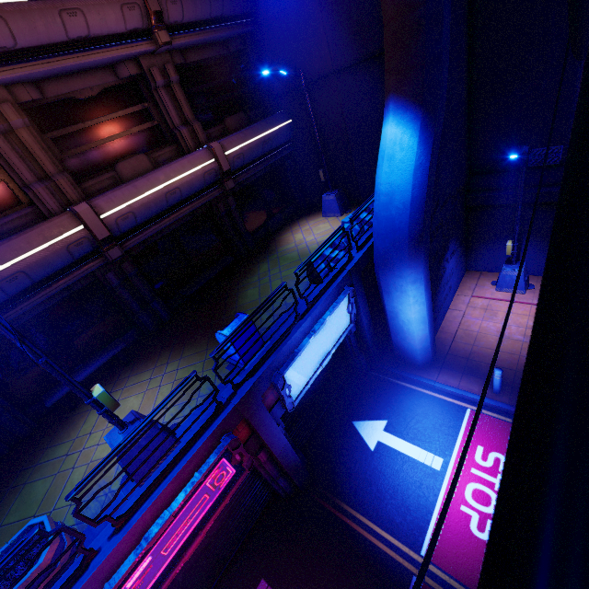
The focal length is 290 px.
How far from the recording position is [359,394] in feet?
36.8

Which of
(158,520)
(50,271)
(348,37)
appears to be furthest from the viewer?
(348,37)

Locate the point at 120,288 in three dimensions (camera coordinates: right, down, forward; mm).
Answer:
(-5876, -202, 9922)

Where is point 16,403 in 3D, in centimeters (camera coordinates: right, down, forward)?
(-812, 318, 859)

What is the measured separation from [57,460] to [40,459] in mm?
640

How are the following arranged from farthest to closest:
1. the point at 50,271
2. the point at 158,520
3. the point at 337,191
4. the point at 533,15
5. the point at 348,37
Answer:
1. the point at 337,191
2. the point at 348,37
3. the point at 533,15
4. the point at 50,271
5. the point at 158,520

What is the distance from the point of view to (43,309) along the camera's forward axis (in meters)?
8.76

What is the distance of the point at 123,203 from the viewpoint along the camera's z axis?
8.91 meters

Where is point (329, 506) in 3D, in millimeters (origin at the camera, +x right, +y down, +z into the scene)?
(1011, 6213, 8625)

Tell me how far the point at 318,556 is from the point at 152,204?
11.3 meters

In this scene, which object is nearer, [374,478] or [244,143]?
[374,478]

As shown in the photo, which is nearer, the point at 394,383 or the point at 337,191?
the point at 394,383

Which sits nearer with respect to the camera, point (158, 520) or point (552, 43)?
point (158, 520)

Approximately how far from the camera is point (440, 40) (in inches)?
289

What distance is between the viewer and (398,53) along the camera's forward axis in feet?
25.6

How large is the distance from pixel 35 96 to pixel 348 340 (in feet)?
38.7

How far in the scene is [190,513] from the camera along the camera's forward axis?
18.8 ft

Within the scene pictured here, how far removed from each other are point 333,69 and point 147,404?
1320cm

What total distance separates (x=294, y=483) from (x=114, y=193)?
10.3 meters

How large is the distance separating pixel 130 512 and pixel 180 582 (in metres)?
3.66

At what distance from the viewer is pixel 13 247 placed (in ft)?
24.0

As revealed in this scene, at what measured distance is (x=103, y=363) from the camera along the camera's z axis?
32.6ft

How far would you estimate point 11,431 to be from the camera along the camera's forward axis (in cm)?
824
